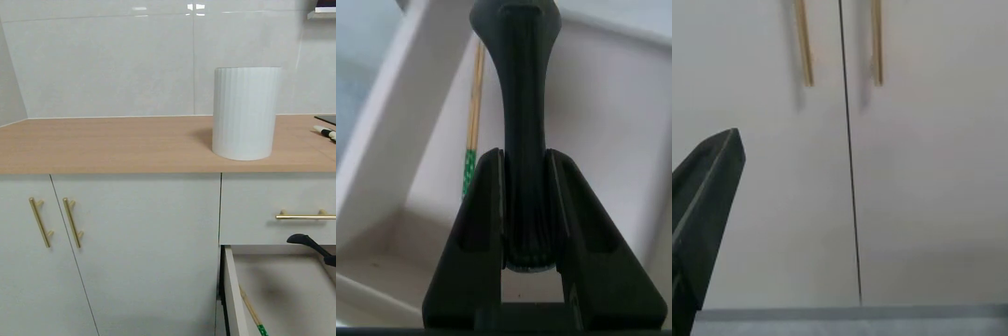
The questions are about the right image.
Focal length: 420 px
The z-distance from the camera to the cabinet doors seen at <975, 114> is 0.497 meters.
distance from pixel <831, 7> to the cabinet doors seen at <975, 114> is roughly 0.211 meters
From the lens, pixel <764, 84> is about 0.488 meters away.
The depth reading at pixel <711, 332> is 0.844 meters.
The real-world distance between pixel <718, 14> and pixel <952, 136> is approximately 0.303 meters.
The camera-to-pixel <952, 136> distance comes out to 0.518 meters.
